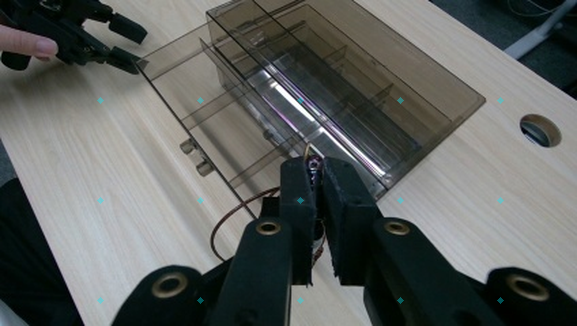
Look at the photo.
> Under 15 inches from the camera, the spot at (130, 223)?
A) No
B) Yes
B) Yes
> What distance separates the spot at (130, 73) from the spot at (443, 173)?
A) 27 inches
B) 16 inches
B) 16 inches
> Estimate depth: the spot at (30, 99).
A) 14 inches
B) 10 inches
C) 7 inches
A) 14 inches
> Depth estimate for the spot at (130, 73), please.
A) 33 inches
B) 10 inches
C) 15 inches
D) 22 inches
C) 15 inches
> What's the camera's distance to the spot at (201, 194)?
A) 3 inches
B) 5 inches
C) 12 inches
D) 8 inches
C) 12 inches
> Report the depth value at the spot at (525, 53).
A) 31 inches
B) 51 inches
B) 51 inches
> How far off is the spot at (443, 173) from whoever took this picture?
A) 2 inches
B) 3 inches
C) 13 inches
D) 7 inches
C) 13 inches
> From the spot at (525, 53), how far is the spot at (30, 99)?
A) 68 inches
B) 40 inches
A) 68 inches
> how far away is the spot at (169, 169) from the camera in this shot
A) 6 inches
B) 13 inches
B) 13 inches
